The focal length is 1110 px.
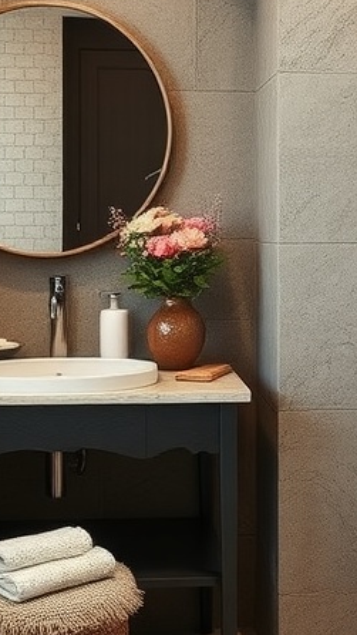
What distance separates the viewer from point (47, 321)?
3.31 m

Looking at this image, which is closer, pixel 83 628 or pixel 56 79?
pixel 83 628

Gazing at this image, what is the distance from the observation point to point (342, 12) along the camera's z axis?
113 inches

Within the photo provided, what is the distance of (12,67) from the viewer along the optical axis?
126 inches

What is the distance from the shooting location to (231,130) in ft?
10.9

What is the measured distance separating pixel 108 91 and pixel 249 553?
1.43m

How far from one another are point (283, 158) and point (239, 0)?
2.22 ft

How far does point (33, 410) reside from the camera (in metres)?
2.78

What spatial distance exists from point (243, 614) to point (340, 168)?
142 cm

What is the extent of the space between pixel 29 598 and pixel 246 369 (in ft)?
3.54

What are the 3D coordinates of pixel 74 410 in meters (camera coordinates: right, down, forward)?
(-0.26, 0.23, 2.78)

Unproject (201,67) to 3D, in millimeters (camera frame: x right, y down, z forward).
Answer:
(68, -747, 3293)

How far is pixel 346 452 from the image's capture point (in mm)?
2947

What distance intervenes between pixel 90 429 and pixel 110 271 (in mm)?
667

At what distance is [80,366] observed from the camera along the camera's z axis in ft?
10.3

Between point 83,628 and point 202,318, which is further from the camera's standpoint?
point 202,318

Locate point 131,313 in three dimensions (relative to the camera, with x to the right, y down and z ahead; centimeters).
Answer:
(-14, -1, 331)

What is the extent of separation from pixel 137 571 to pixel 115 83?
1.38 meters

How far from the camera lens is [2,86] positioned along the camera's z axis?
3.21 meters

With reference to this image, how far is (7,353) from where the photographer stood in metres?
3.25
